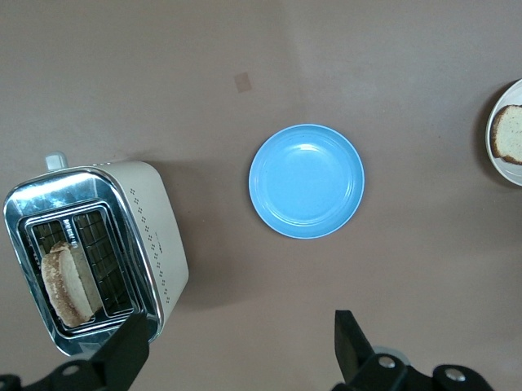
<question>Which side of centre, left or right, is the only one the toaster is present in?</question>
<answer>Left.</answer>
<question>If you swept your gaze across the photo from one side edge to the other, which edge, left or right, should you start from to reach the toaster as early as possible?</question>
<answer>Left.</answer>
